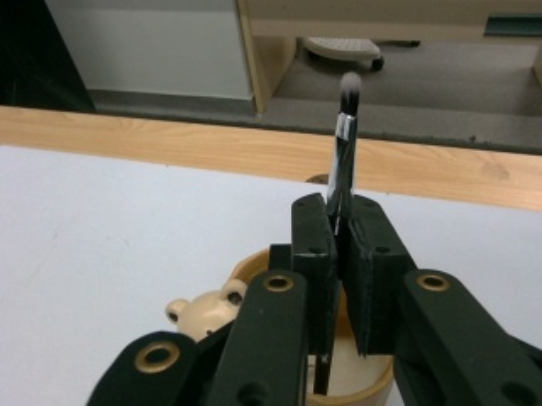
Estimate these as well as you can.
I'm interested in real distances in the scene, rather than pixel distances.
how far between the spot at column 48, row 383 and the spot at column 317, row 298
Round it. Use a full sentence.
Taking depth into account, the spot at column 48, row 383 and the spot at column 317, row 298 are 21 cm apart.
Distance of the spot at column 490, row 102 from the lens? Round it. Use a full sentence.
From the lens, the spot at column 490, row 102 is about 145 cm away.
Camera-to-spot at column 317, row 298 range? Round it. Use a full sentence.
The depth at the spot at column 317, row 298 is 8 cm.
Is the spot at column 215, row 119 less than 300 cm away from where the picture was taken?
yes
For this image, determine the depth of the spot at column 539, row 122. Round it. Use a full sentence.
The camera sees the spot at column 539, row 122 at a depth of 132 cm.
